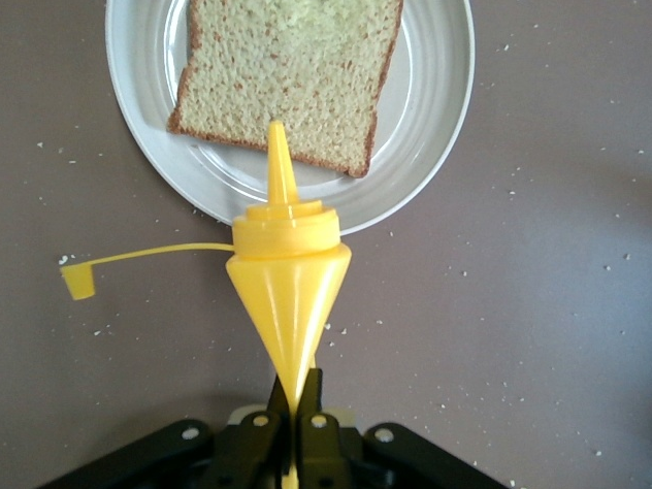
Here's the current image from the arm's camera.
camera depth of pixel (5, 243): 233 mm.
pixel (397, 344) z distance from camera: 297 mm.
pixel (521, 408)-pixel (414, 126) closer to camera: Pixel (414, 126).
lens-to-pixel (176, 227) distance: 249 mm.
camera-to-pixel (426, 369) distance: 307 mm.
